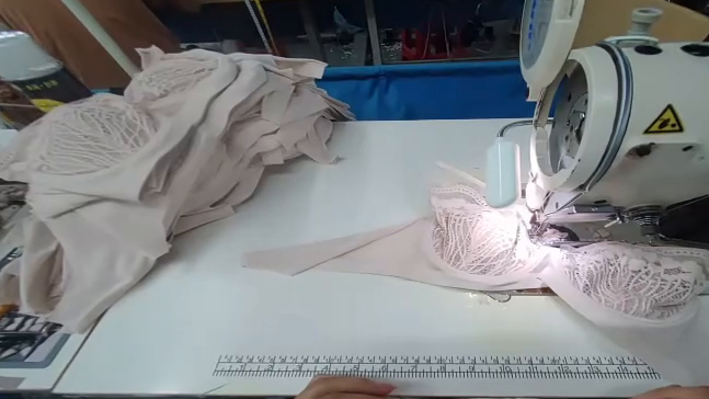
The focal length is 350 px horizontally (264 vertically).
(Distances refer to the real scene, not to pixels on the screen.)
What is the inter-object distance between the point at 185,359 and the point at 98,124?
0.303 metres

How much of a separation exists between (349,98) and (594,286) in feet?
2.415

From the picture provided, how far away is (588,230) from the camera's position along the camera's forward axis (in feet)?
1.217

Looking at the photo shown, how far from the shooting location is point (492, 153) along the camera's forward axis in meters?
0.299

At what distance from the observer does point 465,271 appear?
1.115ft

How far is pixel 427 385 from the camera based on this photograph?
24.9cm

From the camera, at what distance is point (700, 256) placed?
11.21 inches

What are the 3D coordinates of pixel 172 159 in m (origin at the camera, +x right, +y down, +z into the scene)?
(-0.176, -0.048, 0.402)

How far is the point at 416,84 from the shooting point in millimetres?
823

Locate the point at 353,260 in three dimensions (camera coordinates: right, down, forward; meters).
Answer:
(0.001, 0.093, 0.384)

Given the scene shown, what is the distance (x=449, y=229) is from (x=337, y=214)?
143 millimetres

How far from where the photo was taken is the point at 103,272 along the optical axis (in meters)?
0.410

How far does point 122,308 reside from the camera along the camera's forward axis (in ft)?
1.280

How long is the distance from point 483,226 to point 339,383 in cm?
24.4

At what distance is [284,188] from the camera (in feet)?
1.656

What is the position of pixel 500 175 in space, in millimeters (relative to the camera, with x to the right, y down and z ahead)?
(124, -27, 284)

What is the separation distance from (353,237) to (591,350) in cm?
28.9
